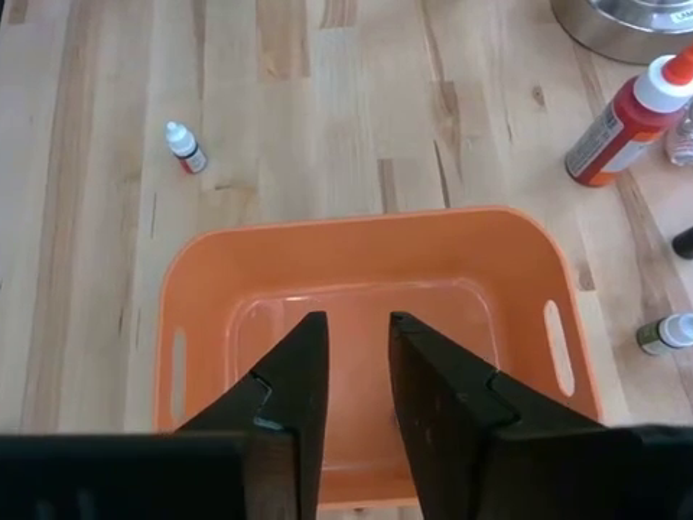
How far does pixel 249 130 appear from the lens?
1.177ft

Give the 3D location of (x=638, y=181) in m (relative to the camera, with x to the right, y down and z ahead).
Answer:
(0.206, -0.055, 0.340)

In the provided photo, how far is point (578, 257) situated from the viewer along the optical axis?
322mm

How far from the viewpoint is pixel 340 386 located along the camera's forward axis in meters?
0.29

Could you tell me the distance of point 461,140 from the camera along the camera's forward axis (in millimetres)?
353

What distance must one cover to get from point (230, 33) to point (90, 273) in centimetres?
22.7

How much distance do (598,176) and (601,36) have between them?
0.398ft

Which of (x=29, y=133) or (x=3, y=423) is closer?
(x=3, y=423)

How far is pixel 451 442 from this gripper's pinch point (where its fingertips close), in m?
0.04

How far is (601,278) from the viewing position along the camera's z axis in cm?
31.7

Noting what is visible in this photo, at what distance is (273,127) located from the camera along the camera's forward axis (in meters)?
0.36

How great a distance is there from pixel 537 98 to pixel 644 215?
0.375 ft

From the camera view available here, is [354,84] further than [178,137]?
Yes

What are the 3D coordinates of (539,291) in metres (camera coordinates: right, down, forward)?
(0.104, 0.017, 0.259)

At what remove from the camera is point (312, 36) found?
387 millimetres

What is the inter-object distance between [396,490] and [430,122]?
9.98 inches

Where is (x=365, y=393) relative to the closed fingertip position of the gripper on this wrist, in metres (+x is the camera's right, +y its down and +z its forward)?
(0.007, 0.064, 0.182)

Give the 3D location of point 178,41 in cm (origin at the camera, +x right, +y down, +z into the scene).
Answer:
(-14.3, -18.5, 38.9)

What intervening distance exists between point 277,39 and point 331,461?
0.33m

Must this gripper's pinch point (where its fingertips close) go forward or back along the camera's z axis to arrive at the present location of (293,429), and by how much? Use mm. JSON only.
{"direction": "back", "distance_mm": 51}

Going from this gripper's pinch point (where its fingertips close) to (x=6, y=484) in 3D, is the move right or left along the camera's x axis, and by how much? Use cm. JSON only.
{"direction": "left", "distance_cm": 3.1}

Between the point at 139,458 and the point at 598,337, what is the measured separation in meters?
0.32

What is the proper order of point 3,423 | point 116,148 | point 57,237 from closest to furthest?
point 3,423, point 57,237, point 116,148

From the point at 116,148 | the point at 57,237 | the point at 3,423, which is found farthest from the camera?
the point at 116,148

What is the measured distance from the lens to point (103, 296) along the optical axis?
31.7cm

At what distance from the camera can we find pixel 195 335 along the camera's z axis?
0.27 m
